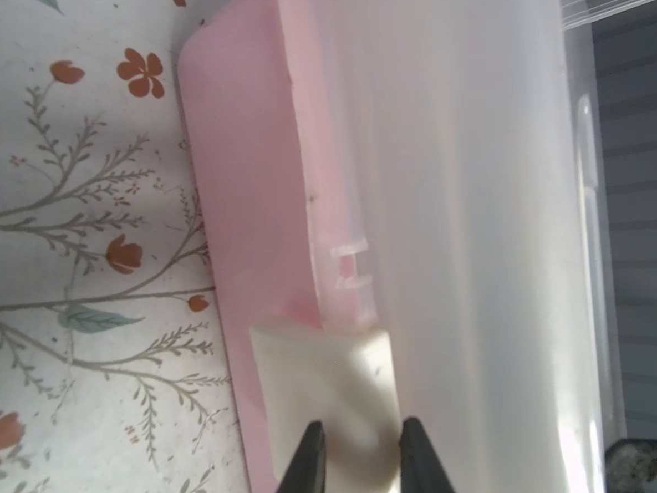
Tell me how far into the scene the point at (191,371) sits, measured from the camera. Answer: 14.8 centimetres from the camera.
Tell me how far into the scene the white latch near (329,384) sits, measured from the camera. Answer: 9.7 centimetres from the camera.
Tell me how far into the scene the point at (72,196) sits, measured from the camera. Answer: 12.1 centimetres from the camera.
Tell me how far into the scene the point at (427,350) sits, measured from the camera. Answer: 9.2 centimetres from the camera.
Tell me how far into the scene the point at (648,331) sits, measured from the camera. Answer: 55.1 centimetres from the camera.
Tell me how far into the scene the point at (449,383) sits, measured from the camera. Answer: 9.1 centimetres from the camera.
